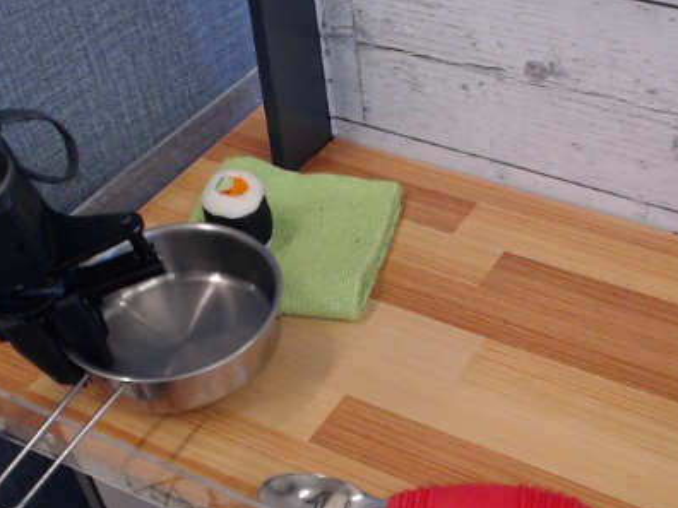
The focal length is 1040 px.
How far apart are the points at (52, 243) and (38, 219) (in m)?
0.011
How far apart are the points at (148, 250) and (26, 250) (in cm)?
4.9
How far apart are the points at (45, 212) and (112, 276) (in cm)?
3.8
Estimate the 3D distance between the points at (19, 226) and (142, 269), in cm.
5.6
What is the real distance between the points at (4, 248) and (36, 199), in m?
0.037
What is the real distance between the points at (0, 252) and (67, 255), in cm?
2.6
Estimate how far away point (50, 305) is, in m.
0.433
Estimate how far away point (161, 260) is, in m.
0.441
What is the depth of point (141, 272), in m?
0.438
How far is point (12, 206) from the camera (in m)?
0.389
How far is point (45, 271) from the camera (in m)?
0.412
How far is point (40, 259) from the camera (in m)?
0.407
